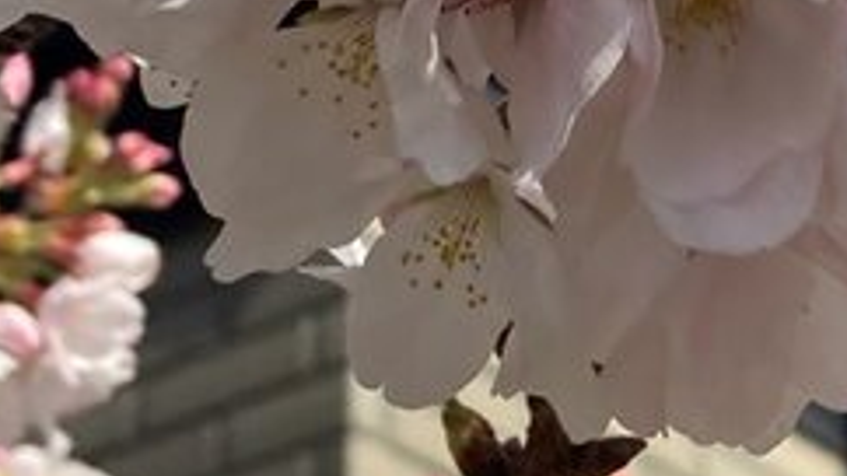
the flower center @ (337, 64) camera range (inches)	12
